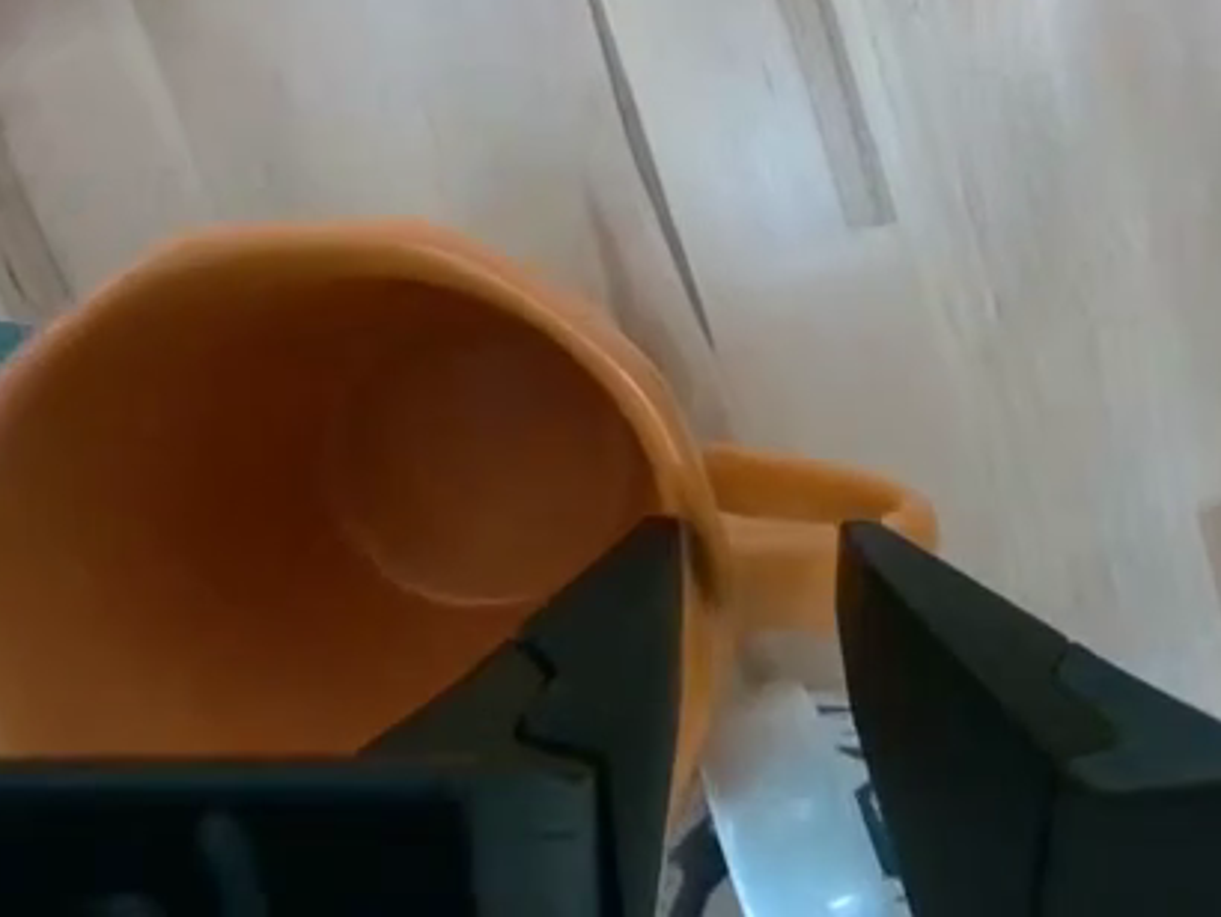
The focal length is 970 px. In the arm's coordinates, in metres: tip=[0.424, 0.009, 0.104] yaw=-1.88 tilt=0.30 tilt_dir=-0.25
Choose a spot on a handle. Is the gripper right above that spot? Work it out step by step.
Handle: pixel (832, 489)
Going straight down, the gripper lands at: (759, 539)
Gap right in the picture ≈ 0.013 m
Gap up in the picture ≈ 0.001 m
Picture right, in the arm's axes = (cos(yaw), sin(yaw)) = (cos(-1.88), sin(-1.88)) = (-0.304, -0.953)
Picture up, in the arm's axes = (-sin(yaw), cos(yaw)) = (0.953, -0.304)
Move = gap right × picture right + gap up × picture up = 0.013 × (-0.304, -0.953) + 0.001 × (0.953, -0.304) = (-0.003, -0.013) m
Target = tip + move = (0.424, 0.009) + (-0.003, -0.013) = (0.421, -0.004) m
Distance to move = √((-0.003)² + (-0.013)²) = 0.013 m
Lined up (within 0.02 m)? 0.013 < 0.02, so yes
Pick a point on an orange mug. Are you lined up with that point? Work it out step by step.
Orange mug: pixel (311, 516)
Going straight down, the gripper lands at: (759, 539)
Gap right in the picture ≈ -0.080 m
Gap up in the picture ≈ -0.008 m (measured in the arm's xy plane; from this camera angle, the point appears above the landing spot)
Picture right, in the arm's axes = (cos(yaw), sin(yaw)) = (cos(-1.88), sin(-1.88)) = (-0.304, -0.953)
Picture up, in the arm's axes = (-sin(yaw), cos(yaw)) = (0.953, -0.304)
Move = gap right × picture right + gap up × picture up = -0.080 × (-0.304, -0.953) + (-0.008) × (0.953, -0.304) = (0.017, 0.079) m
Target = tip + move = (0.424, 0.009) + (0.017, 0.079) = (0.441, 0.088) m
Distance to move = √(0.017² + 0.079²) = 0.081 m
Lined up (within 0.02 m)? 0.081 ≥ 0.02, so no
